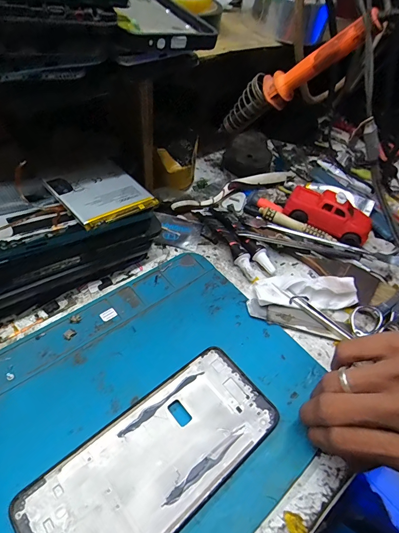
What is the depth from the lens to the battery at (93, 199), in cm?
25.9
